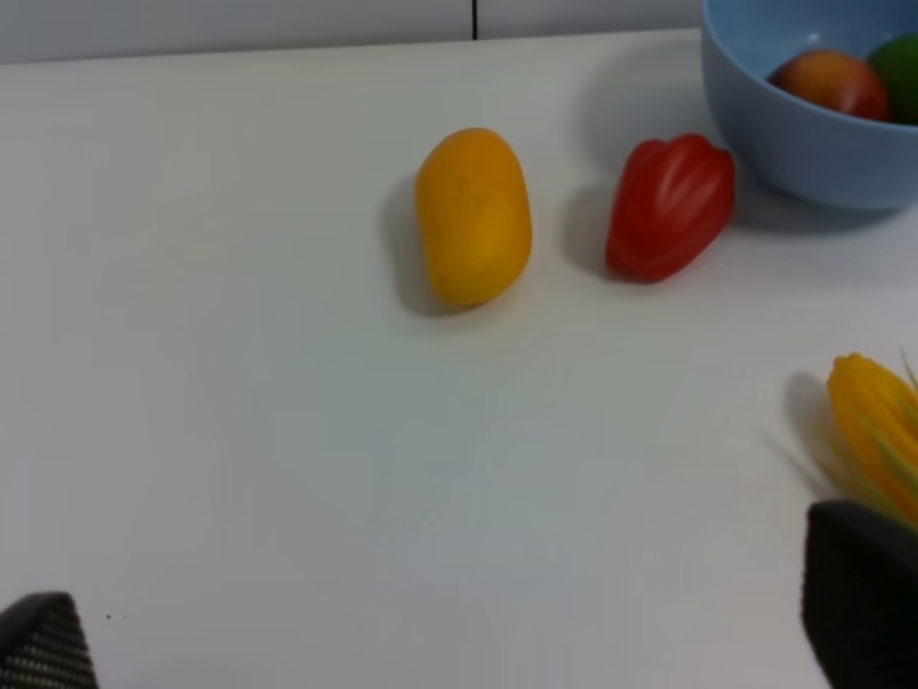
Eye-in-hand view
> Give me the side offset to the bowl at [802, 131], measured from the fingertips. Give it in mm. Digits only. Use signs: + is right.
154
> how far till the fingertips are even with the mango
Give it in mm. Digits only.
285
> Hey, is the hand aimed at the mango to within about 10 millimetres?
no
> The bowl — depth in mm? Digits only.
407
